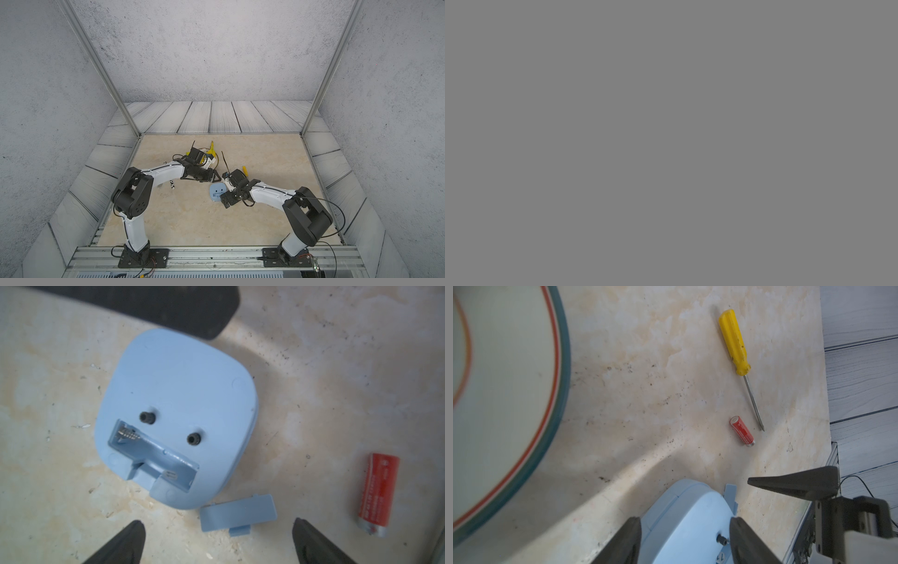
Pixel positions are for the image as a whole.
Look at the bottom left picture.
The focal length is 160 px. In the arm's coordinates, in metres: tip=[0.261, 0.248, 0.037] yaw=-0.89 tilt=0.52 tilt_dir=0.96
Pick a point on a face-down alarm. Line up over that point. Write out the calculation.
Face-down alarm: at (176, 382)
Where the gripper would land: (225, 505)
Offset right in the picture ≈ -0.025 m
Offset up in the picture ≈ 0.078 m
Picture right, in the arm's axes = (cos(yaw), sin(yaw)) = (cos(-0.89), sin(-0.89)) = (0.629, -0.777)
Picture up, in the arm's axes = (-sin(yaw), cos(yaw)) = (0.777, 0.629)
Move = offset right · picture right + offset up · picture up = -0.025 · (0.629, -0.777) + 0.078 · (0.777, 0.629) = (0.045, 0.068) m
Target = tip + move = (0.261, 0.248) + (0.045, 0.068) = (0.306, 0.316) m
Length of the move = √(0.045² + 0.068²) = 0.082 m
Lined up already (within 0.02 m)? 0.082 ≥ 0.02, so no
